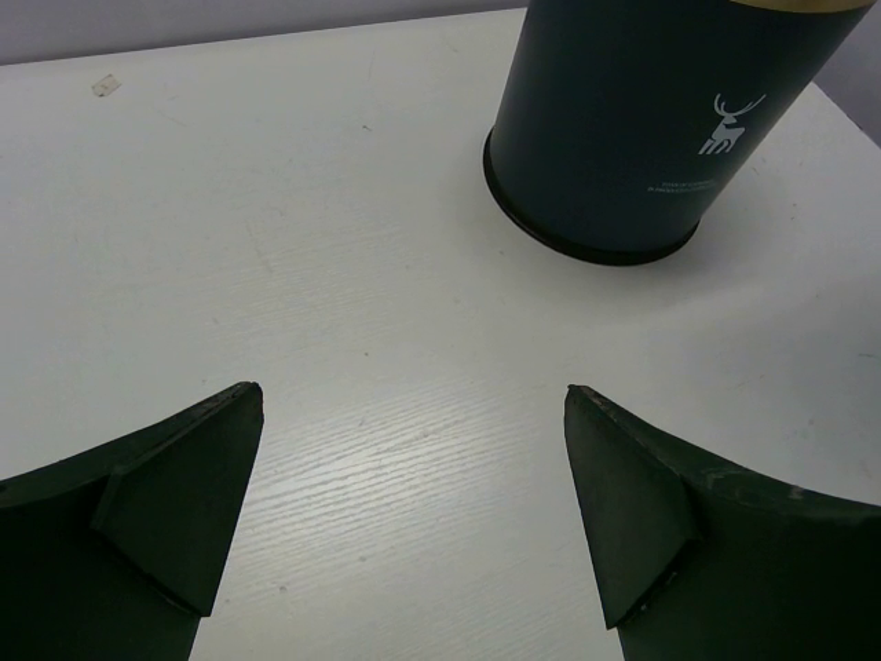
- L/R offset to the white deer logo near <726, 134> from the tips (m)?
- right 0.214 metres
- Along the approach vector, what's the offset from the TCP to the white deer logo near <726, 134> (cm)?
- 27.2 centimetres
